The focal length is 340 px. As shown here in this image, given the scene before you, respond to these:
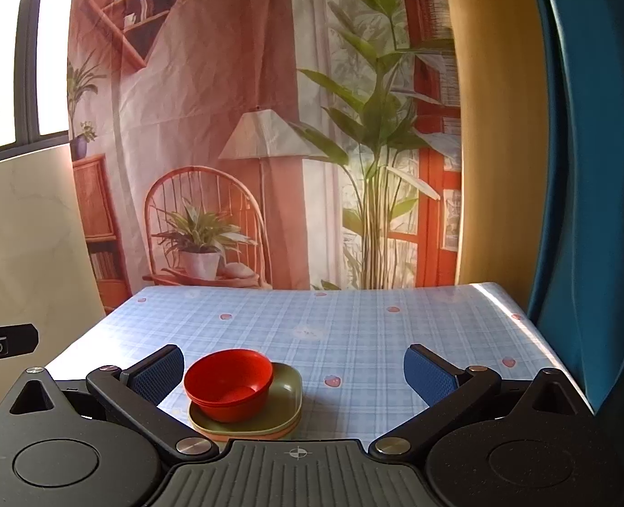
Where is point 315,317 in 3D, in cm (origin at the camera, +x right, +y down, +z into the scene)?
(0.8, 13.0, 67.4)

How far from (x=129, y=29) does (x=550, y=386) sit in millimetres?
1229

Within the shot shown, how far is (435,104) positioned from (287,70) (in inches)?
14.56

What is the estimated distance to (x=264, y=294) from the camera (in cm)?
81.0

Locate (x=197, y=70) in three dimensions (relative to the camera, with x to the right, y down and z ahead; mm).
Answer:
(-311, -512, 798)

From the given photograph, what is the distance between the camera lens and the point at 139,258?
103.0 cm

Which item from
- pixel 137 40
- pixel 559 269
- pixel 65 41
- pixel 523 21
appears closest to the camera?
pixel 559 269

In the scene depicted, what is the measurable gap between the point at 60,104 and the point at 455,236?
65.24 inches

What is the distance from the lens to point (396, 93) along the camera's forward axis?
72.1cm

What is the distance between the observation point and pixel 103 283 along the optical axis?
1.113 meters

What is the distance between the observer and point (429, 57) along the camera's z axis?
26.47 inches

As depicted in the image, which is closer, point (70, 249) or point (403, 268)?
point (403, 268)

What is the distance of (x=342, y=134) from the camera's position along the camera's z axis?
0.781m

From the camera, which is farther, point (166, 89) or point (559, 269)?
point (166, 89)

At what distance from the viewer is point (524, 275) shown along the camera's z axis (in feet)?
2.693

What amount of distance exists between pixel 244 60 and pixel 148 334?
0.709m

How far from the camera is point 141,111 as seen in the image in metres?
0.868

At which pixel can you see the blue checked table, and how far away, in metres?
(355, 336), 0.598 metres
